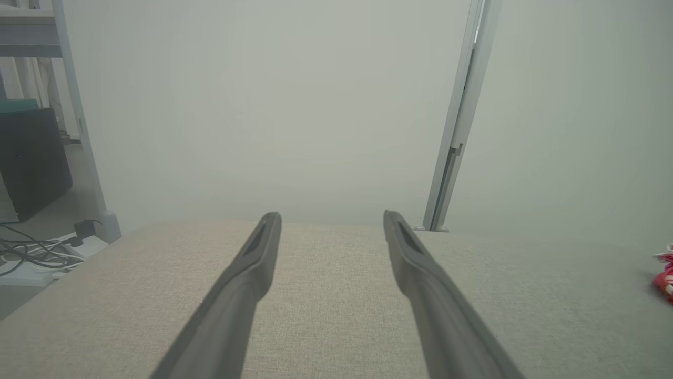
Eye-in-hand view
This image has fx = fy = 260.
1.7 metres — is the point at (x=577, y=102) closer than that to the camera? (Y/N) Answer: Y.
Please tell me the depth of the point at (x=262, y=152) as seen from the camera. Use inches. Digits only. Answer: 27.8
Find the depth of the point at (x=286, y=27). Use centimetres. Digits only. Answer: 60.4
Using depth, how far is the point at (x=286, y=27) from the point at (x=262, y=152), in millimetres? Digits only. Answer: 310
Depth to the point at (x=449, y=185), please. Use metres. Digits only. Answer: 0.776
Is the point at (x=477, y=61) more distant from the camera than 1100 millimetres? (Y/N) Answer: N.
